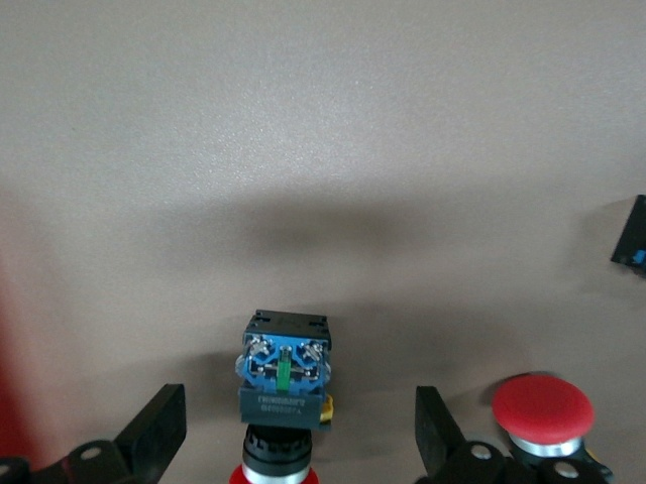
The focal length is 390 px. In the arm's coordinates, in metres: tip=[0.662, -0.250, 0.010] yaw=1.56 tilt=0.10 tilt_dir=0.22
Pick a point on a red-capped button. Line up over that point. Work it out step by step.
Red-capped button: at (286, 377)
Where the gripper would land: (301, 394)
Error right in the picture ≈ -0.005 m
Error up in the picture ≈ 0.013 m
Picture right, in the arm's axes = (cos(yaw), sin(yaw)) = (cos(1.56), sin(1.56)) = (0.011, 1.000)
Picture up, in the arm's axes = (-sin(yaw), cos(yaw)) = (-1.000, 0.011)
Move = error right × picture right + error up × picture up = -0.005 × (0.011, 1.000) + 0.013 × (-1.000, 0.011) = (-0.013, -0.005) m
Goal = tip + move = (0.662, -0.250) + (-0.013, -0.005) = (0.649, -0.255) m
Length of the move = √((-0.013)² + (-0.005)²) = 0.014 m
Lined up to begin with (within 0.02 m)? 0.014 < 0.02, so yes
